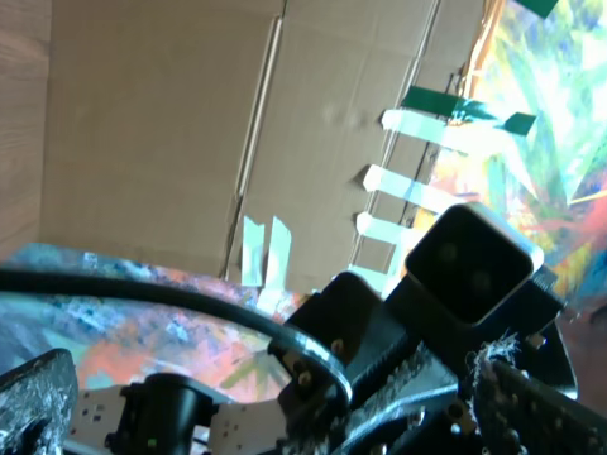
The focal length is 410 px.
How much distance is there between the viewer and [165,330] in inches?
41.50

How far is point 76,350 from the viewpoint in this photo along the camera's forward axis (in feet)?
3.414

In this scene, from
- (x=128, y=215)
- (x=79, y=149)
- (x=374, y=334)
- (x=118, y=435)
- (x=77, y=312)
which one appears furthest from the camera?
(x=77, y=312)

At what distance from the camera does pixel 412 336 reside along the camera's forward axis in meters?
0.189

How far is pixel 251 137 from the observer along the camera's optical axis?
0.899 meters

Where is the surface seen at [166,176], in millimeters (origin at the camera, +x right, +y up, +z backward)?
(-308, 115, -905)

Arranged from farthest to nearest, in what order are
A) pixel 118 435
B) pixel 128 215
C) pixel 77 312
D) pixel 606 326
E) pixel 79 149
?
pixel 606 326
pixel 77 312
pixel 128 215
pixel 79 149
pixel 118 435

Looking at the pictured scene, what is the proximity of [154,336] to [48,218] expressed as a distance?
39.5cm

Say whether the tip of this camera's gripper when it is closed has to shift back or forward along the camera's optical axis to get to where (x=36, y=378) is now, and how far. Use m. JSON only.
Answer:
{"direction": "back", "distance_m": 0.019}

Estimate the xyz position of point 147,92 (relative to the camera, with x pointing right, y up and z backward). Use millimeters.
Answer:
(-327, 282, -840)

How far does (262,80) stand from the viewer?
862mm

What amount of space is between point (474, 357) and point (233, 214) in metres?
0.813

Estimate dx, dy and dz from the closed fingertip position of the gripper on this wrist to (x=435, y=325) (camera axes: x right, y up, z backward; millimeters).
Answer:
(66, -10, -93)

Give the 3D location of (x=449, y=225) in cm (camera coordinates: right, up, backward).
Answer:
(6.3, 0.1, -18.3)

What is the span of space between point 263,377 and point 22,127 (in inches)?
32.93

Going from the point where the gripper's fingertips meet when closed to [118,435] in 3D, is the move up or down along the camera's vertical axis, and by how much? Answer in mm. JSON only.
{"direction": "down", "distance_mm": 155}

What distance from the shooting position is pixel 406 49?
881 millimetres

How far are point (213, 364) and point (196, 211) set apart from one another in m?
0.441

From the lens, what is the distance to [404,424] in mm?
174

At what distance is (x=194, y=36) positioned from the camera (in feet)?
2.679

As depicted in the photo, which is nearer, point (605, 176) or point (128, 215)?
point (128, 215)

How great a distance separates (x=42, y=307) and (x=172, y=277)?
34.2 centimetres

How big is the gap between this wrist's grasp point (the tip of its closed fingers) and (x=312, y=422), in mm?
38

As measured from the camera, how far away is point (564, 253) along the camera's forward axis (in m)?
1.109

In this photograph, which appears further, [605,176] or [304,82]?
[605,176]

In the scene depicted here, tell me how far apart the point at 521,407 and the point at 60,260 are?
1.066 m

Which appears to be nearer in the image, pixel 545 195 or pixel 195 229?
pixel 195 229
